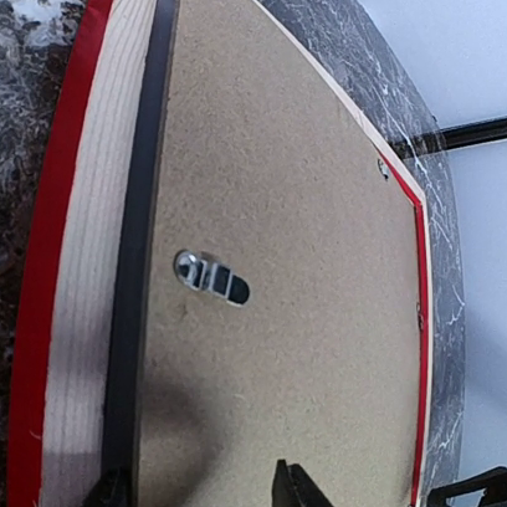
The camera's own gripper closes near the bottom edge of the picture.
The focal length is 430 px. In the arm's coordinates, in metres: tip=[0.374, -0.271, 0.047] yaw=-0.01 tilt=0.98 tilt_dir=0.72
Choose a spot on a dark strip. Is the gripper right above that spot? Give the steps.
Dark strip: pixel (123, 395)
Where the gripper would land: (155, 471)
Gap right in the image ≈ -0.007 m
Gap up in the image ≈ 0.022 m
Image right, in the arm's axes = (cos(yaw), sin(yaw)) = (cos(-0.01), sin(-0.01)) = (1.000, -0.010)
Image up, in the arm's axes = (-sin(yaw), cos(yaw)) = (0.010, 1.000)
Move = gap right · image right + gap up · image up = -0.007 · (1.000, -0.010) + 0.022 · (0.010, 1.000) = (-0.007, 0.022) m
Target = tip + move = (0.374, -0.271) + (-0.007, 0.022) = (0.367, -0.249) m
Length of the move = √((-0.007)² + 0.022²) = 0.023 m
Lined up (within 0.02 m)? 0.023 ≥ 0.02, so no
